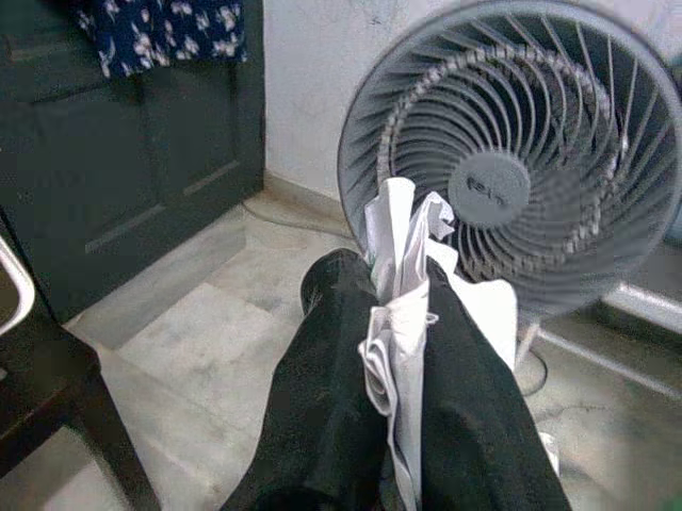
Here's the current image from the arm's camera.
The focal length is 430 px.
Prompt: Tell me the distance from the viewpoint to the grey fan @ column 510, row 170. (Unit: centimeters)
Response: 31.9 cm.

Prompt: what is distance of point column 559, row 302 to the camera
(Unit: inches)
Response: 13.9 in.

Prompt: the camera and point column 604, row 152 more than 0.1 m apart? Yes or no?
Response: Yes.

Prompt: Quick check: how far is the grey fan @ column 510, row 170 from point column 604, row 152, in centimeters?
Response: 6.2 cm.

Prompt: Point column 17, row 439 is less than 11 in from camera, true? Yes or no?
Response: No.

